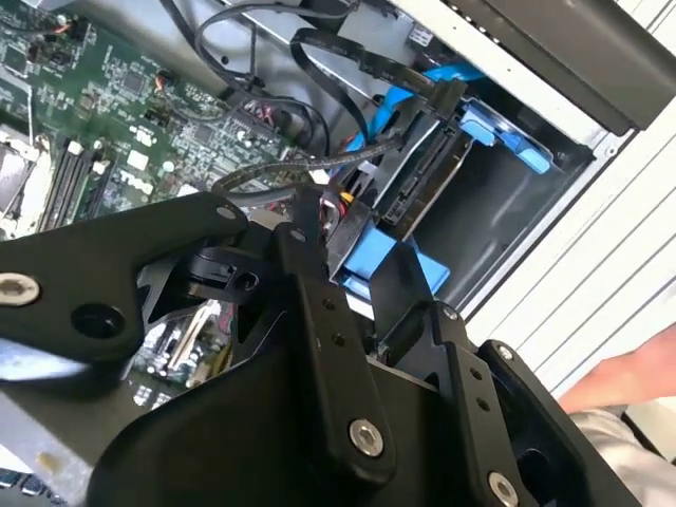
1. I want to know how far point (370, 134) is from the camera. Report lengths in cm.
24.8
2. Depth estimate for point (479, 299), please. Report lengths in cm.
22.1
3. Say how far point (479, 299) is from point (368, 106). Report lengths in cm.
13.0
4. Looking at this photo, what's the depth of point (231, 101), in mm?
319
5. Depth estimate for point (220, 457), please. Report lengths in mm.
60
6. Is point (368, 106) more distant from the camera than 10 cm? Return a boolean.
True
